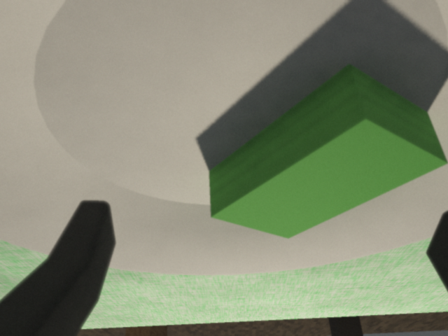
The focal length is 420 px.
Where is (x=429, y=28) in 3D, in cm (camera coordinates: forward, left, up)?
(11.3, -5.4, 3.6)

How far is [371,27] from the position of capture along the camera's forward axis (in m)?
0.111

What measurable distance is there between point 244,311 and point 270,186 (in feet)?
0.920

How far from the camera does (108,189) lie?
0.173m

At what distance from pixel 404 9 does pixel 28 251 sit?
226 mm

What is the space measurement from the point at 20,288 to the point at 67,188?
3.66 inches

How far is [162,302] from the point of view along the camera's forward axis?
0.350m

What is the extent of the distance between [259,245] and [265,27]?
12.7cm

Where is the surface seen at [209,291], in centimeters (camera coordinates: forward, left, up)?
(32.8, 1.2, -9.7)

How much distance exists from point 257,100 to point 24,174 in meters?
0.089

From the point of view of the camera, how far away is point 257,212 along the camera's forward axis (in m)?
0.155

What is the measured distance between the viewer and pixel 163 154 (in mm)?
155

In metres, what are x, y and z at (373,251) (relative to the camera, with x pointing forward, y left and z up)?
(0.204, -0.071, -0.040)

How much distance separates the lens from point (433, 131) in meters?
0.138

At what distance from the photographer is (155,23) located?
0.105m

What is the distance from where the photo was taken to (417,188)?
17.3 centimetres

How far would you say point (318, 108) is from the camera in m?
0.127
